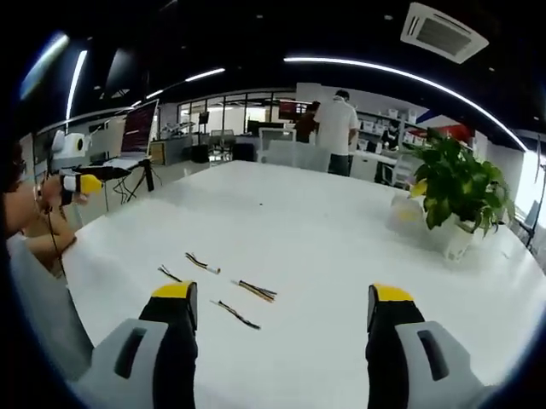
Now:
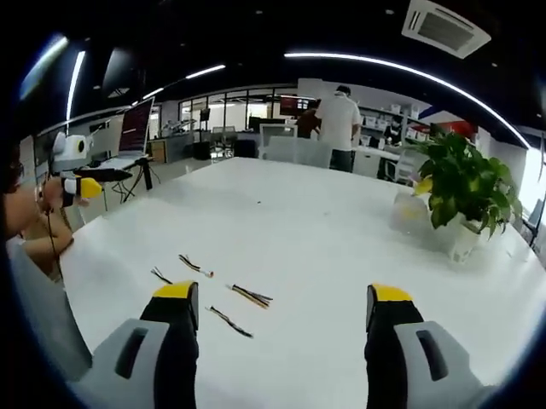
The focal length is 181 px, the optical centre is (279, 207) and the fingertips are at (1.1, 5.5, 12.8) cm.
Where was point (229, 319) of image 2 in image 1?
[237, 313]
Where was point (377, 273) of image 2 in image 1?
[376, 273]
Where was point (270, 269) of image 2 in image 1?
[274, 267]
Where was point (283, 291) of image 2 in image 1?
[287, 287]
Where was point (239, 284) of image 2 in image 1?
[245, 279]
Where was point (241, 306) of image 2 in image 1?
[247, 300]
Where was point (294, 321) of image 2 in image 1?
[298, 314]
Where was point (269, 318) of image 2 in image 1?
[275, 312]
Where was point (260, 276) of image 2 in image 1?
[265, 274]
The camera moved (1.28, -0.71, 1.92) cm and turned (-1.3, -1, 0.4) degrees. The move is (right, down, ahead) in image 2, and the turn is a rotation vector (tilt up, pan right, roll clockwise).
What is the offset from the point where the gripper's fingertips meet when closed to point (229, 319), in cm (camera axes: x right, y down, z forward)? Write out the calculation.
In image 1: (237, 313)
Lens distortion: too large to triangulate
Estimated depth ≈ 21.5 cm
Right of the camera ≈ -7.0 cm
Down from the camera ≈ 16.0 cm
Offset = (right, down, depth) − fingertips = (-7.0, 16.0, 21.5) − (1.1, 5.5, 12.8) = (-8.1, 10.5, 8.7) cm
Between the fingers? no
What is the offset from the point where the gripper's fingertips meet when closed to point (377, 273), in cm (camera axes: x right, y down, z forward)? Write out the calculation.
In image 1: (376, 273)
Lens distortion: too large to triangulate
Estimated depth ≈ 30.2 cm
Right of the camera ≈ 19.4 cm
Down from the camera ≈ 13.1 cm
Offset = (right, down, depth) − fingertips = (19.4, 13.1, 30.2) − (1.1, 5.5, 12.8) = (18.3, 7.6, 17.4) cm
Between the fingers? no
